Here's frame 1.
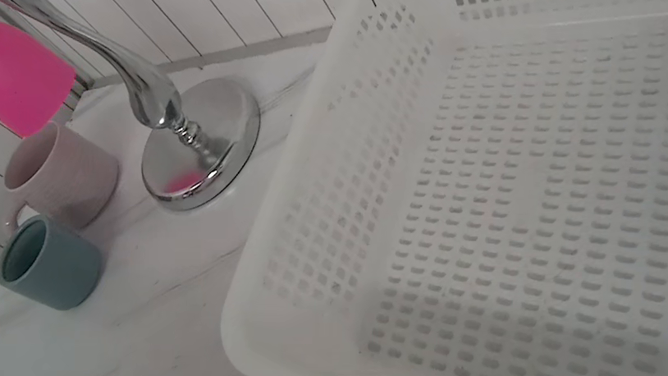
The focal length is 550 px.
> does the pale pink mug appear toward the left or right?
left
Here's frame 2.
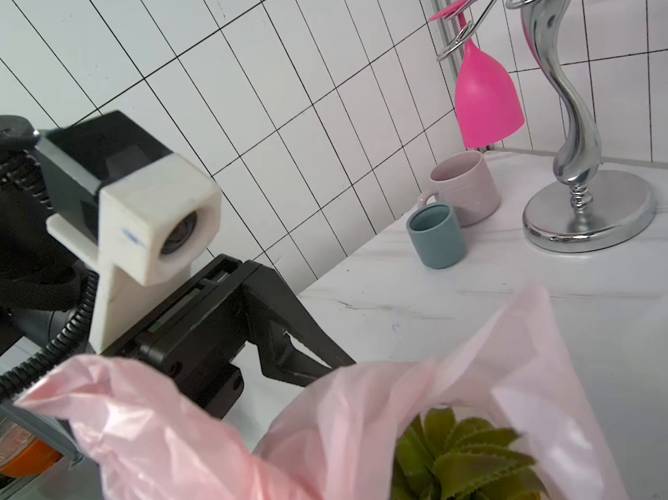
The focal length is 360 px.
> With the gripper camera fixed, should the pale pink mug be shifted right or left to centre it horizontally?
left
